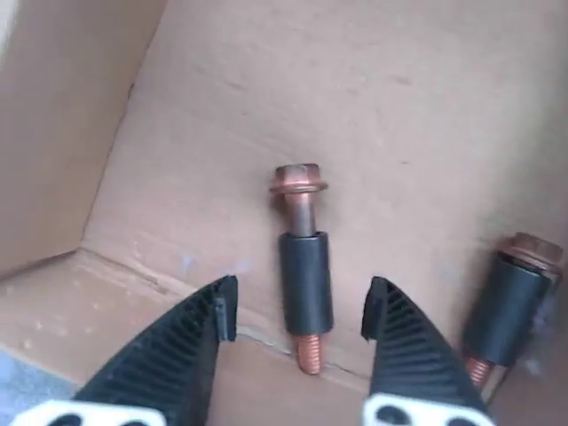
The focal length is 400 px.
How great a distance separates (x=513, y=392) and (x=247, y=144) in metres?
0.130

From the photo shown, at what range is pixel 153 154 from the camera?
0.155m

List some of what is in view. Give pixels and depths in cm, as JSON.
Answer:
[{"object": "black sleeve", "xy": [303, 267], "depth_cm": 14.5}, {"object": "box floor", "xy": [399, 98], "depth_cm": 14.9}]

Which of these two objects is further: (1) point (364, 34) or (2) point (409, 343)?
(1) point (364, 34)

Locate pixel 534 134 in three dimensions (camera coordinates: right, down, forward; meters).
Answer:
(0.094, -0.027, 0.148)

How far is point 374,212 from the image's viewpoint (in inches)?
6.04

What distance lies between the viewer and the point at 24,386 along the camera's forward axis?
0.543 feet

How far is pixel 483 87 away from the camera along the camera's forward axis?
14.8cm

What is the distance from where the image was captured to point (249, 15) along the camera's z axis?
0.148 m

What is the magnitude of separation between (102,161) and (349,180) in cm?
9.4

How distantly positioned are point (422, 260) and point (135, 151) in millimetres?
118

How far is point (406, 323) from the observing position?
4.02 inches

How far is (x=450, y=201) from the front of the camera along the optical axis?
15.2cm

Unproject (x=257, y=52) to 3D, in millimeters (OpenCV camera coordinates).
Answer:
(-7, -57, 149)

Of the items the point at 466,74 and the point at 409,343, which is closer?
the point at 409,343

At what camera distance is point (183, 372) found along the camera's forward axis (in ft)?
0.285

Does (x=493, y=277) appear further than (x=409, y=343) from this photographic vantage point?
Yes

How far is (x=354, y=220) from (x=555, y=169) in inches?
2.97
